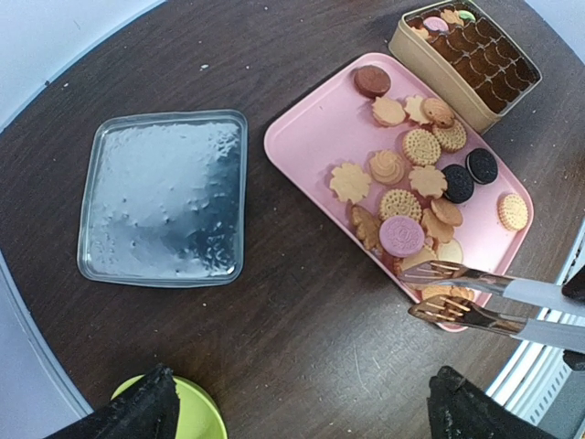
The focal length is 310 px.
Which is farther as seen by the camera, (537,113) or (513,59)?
(537,113)

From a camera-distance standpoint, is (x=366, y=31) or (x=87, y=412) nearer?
(x=87, y=412)

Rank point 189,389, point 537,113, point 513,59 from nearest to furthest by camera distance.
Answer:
point 189,389
point 513,59
point 537,113

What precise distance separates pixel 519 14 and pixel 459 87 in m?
0.444

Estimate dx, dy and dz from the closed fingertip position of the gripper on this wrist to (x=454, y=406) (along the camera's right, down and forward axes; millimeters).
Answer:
(45, 0, -20)

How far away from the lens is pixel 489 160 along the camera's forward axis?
0.331 metres

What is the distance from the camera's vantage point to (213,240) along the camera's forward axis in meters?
0.294

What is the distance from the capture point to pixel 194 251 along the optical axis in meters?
0.290

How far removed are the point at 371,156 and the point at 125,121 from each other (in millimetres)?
289

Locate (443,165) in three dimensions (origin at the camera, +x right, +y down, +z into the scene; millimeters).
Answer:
(170, -76, 334)

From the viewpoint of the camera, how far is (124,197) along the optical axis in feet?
0.961

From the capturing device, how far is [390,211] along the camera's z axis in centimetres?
30.5

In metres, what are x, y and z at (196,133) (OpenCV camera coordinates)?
(-0.115, -0.105, 0.313)

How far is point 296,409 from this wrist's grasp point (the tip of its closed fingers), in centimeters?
21.8

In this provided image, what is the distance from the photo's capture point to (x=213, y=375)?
0.889ft

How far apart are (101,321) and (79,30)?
416 millimetres

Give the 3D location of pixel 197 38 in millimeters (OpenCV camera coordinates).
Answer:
(-139, -257, 346)

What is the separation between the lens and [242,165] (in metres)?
0.312

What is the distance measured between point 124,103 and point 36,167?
0.148 metres

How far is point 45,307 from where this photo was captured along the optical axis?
0.860 ft

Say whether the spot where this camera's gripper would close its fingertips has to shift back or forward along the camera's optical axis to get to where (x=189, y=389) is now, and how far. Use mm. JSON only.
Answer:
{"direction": "forward", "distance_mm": 129}

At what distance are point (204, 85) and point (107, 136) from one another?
0.432 ft

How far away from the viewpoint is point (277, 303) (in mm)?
291

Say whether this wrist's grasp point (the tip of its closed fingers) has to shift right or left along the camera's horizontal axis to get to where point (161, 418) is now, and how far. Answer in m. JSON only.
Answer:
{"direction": "left", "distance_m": 0.046}

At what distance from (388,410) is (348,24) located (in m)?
0.494

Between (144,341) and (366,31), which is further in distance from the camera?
(366,31)

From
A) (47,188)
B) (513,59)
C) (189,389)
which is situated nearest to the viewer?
(189,389)
